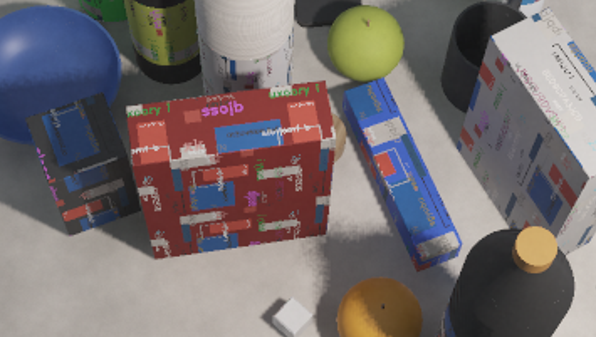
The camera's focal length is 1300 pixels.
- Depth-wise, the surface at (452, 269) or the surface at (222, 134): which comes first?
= surface at (222, 134)
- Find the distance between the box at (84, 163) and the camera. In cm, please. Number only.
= 115
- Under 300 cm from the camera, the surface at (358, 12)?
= Yes.
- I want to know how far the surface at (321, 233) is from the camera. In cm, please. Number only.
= 126
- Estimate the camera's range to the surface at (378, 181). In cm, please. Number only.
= 127
